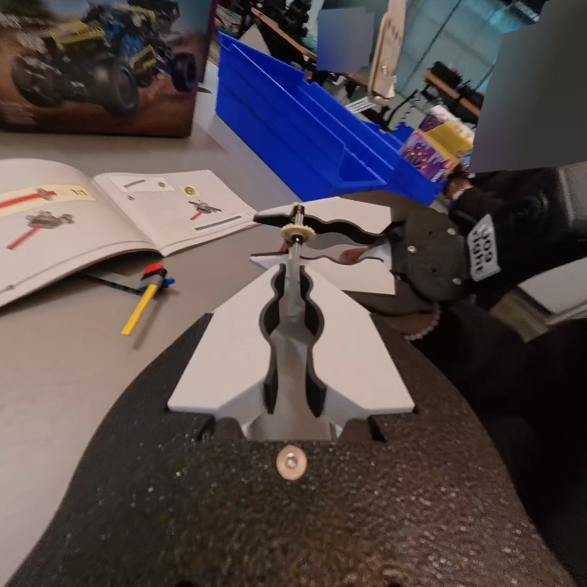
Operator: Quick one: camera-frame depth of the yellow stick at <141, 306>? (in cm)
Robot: roughly 15.9 centimeters
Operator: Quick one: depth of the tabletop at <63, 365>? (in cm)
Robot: roughly 13.8 centimeters
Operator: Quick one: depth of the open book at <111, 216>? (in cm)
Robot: roughly 19.1 centimeters
